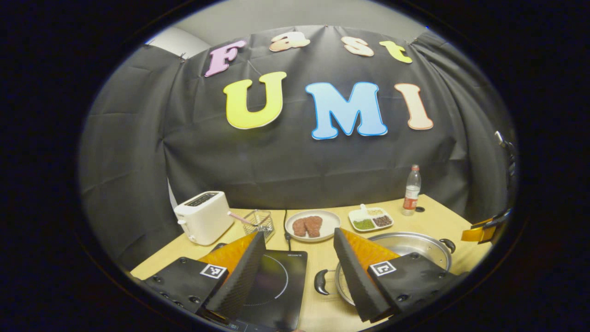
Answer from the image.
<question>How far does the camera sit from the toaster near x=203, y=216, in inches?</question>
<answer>17.1 inches</answer>
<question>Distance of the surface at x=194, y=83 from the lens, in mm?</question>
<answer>671 millimeters</answer>
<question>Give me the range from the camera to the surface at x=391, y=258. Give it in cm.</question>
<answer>6.8 centimeters</answer>
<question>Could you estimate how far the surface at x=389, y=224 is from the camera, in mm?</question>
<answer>434 millimeters</answer>
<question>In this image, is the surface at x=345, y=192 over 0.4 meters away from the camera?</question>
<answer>yes</answer>
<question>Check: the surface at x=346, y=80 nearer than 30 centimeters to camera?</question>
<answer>no</answer>
